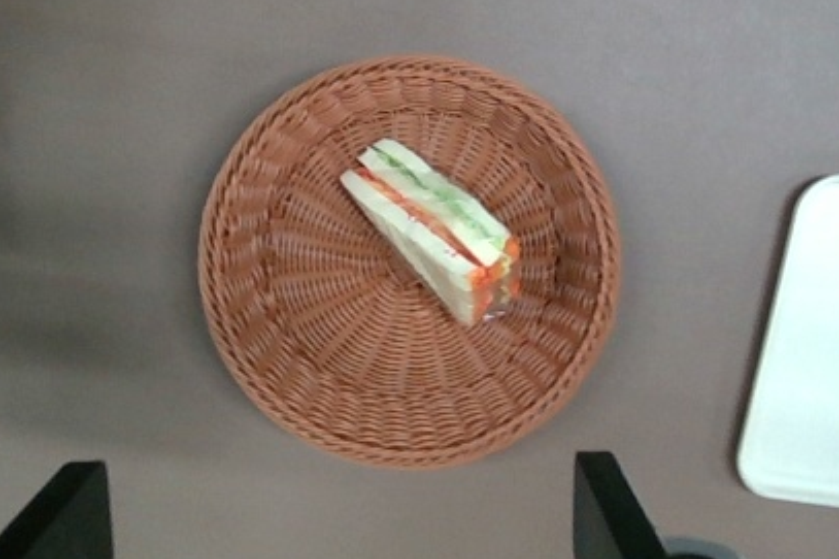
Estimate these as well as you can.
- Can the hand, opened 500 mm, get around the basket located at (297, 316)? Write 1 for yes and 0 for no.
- 1
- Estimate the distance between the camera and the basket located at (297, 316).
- That's 598 mm.
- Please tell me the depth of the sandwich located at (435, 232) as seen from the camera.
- 506 mm.
